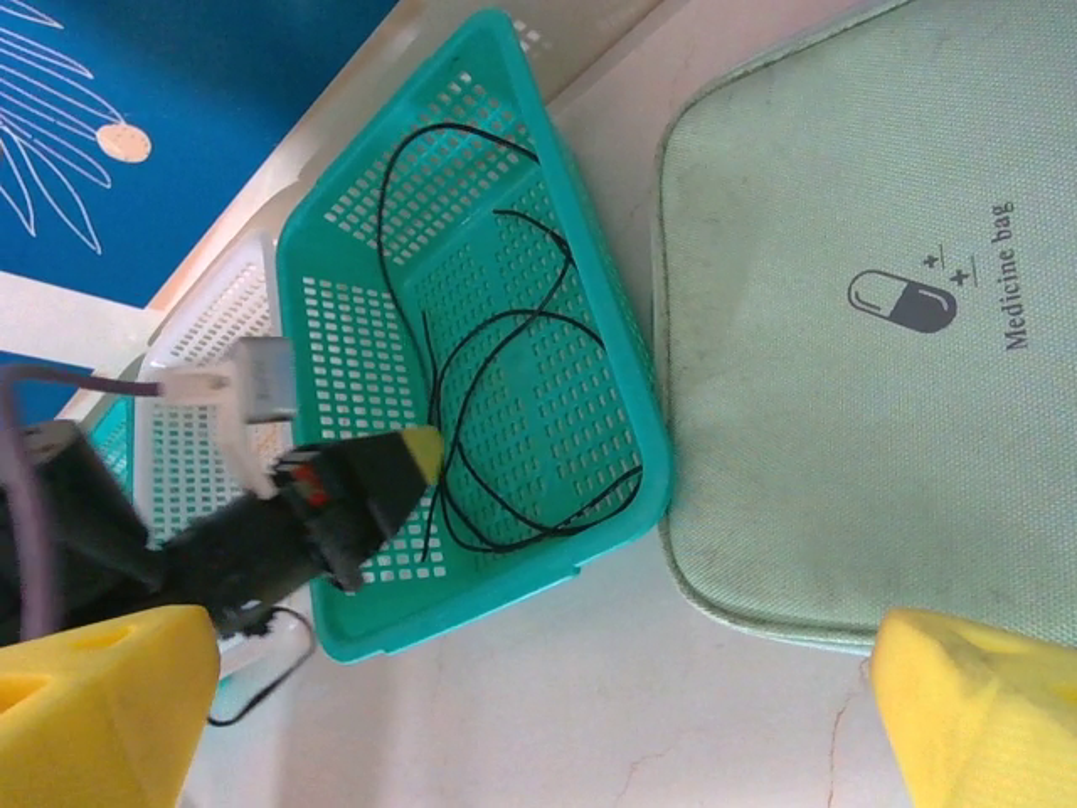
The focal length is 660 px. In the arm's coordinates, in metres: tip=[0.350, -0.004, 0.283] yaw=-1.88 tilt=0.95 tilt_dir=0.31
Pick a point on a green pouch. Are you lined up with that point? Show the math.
Green pouch: at (842, 421)
Where the gripper would land if lowered straight down: (869, 606)
Error right in the picture ≈ -0.003 m
Error up in the picture ≈ 0.068 m
Picture right, in the arm's axes = (cos(yaw), sin(yaw)) = (cos(-1.88), sin(-1.88)) = (-0.304, -0.953)
Picture up, in the arm's axes = (-sin(yaw), cos(yaw)) = (0.953, -0.304)
Move = error right × picture right + error up × picture up = -0.003 × (-0.304, -0.953) + 0.068 × (0.953, -0.304) = (0.066, -0.018) m
New position = tip + move = (0.350, -0.004) + (0.066, -0.018) = (0.416, -0.022) m
Length of the move = √(0.066² + (-0.018)²) = 0.068 m
Lined up (within 0.02 m)? 0.068 ≥ 0.02, so no
